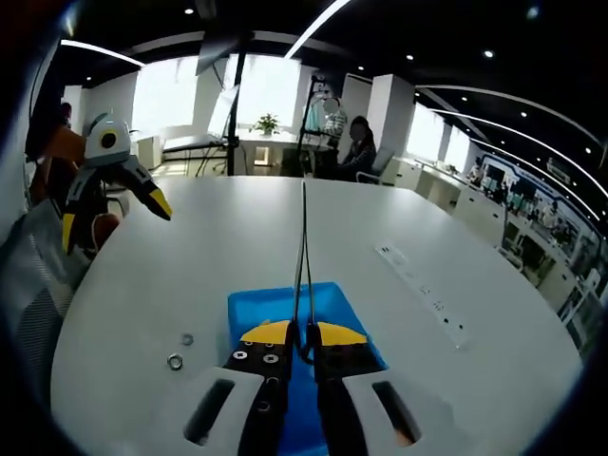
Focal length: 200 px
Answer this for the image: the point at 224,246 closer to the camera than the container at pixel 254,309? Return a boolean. False
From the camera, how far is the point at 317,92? Roughly 159.3 centimetres from the viewpoint.
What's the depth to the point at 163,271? Depth: 25.1 centimetres.
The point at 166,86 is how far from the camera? It's 261.9 centimetres away.
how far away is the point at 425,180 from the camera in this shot 255.9 centimetres from the camera.
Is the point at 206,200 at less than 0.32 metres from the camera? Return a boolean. False
